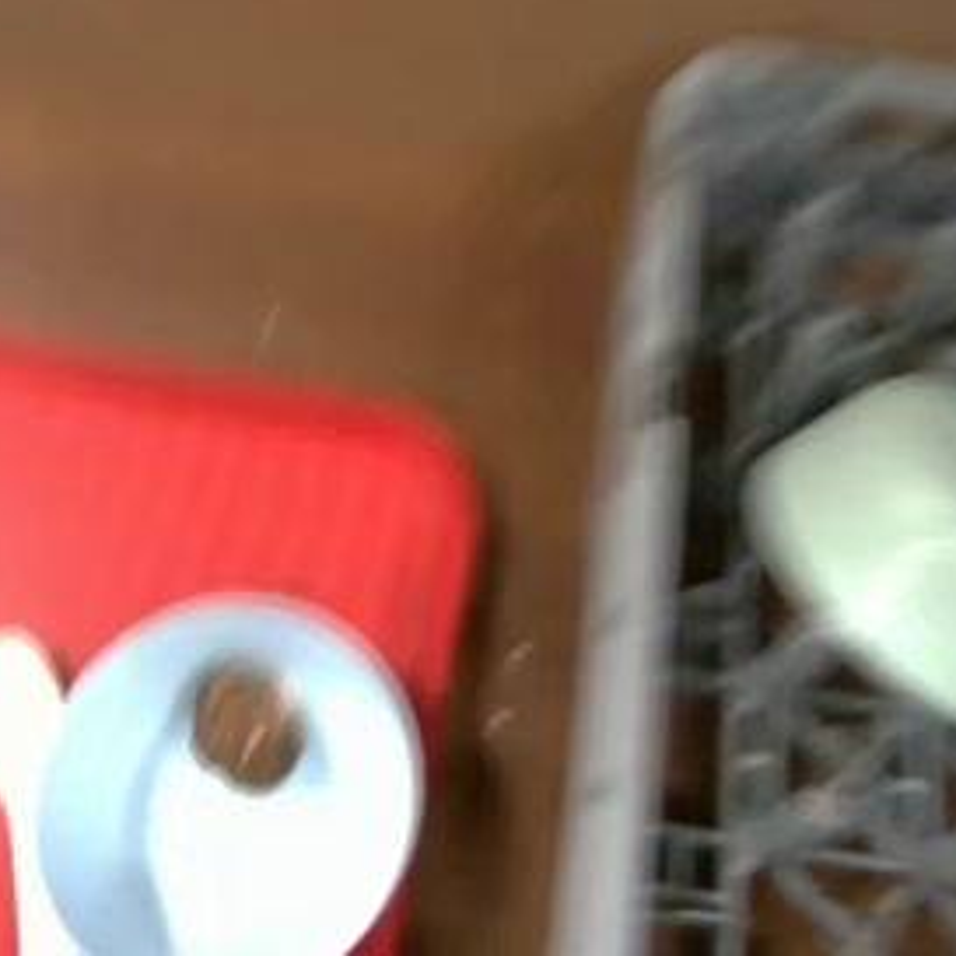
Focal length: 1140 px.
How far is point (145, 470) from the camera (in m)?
0.453
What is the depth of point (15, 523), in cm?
44.1
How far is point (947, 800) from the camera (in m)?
0.382
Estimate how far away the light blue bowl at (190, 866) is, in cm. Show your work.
True size ≈ 11.9 cm
Edges: (43, 775), (421, 775)
Apparent size = 421 - 43 = 378 px
Distance from the camera = focal length * true size / apparent size = 1140 * 11.9 / 378 = 35.9 cm
